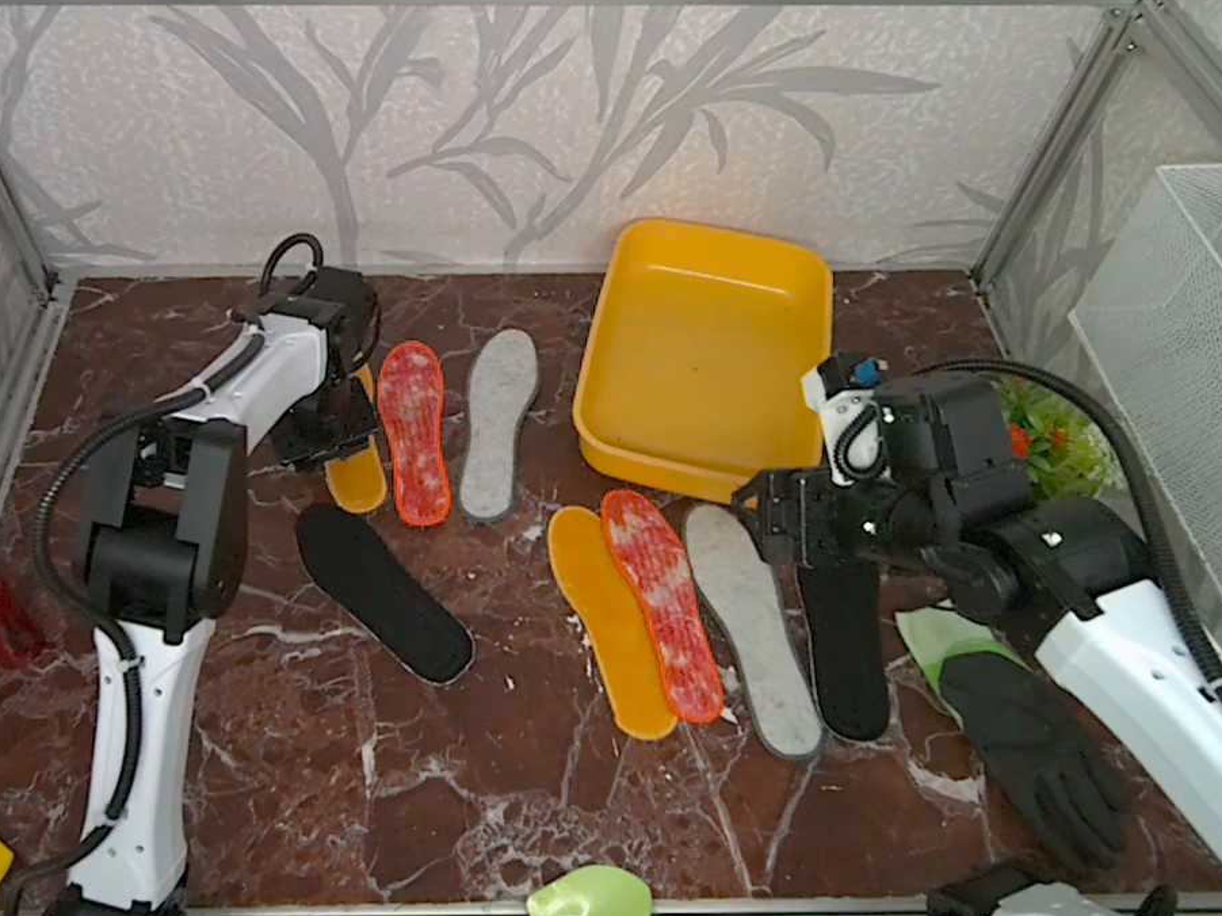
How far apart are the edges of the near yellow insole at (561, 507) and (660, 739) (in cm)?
23.8
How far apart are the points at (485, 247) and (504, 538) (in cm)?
40.4
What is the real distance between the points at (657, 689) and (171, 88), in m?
0.786
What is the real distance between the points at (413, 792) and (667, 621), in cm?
27.5
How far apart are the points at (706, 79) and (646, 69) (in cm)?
6.8
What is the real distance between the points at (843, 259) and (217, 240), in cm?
78.2
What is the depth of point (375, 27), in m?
1.018
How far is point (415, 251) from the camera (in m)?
1.247
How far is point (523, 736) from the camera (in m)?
0.872
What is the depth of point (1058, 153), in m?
1.098
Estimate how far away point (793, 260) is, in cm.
117.7
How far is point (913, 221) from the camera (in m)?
1.221
